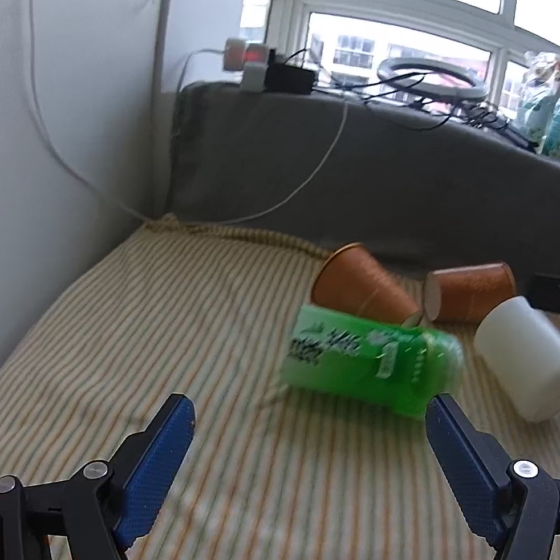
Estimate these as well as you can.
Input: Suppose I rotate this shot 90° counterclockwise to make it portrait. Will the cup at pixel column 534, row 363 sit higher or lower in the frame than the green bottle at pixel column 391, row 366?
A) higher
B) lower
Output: A
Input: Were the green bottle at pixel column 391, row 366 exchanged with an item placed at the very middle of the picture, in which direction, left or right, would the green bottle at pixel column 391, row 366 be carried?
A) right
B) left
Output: B
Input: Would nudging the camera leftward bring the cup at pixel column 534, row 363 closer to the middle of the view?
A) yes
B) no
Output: B
